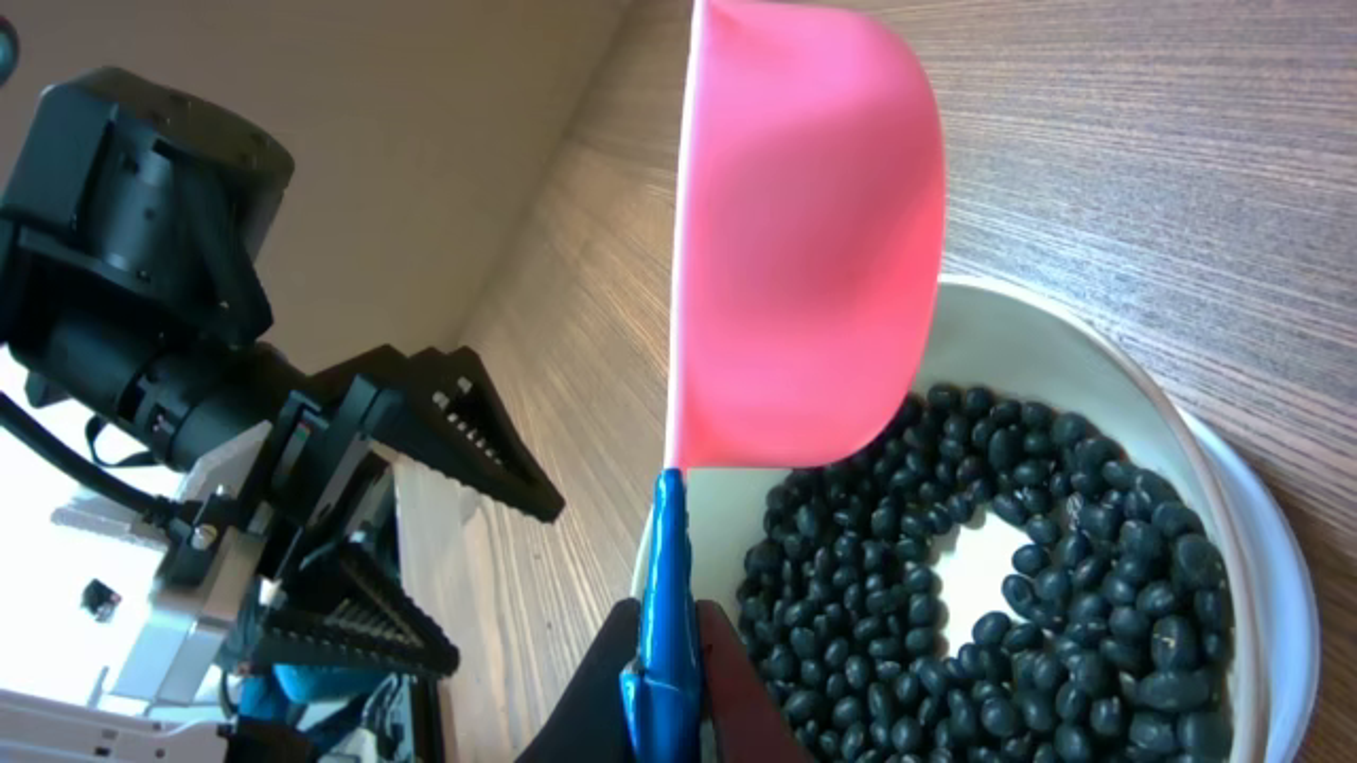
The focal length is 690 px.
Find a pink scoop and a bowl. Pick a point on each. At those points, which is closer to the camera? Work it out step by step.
Pink scoop: at (808, 232), depth: about 9.4 cm
Bowl: at (1010, 342), depth: about 18.7 cm
Depths: 9.4 < 18.7
Closer to the camera: pink scoop
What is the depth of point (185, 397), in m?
0.249
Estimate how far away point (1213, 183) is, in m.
0.226
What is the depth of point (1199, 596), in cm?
15.0
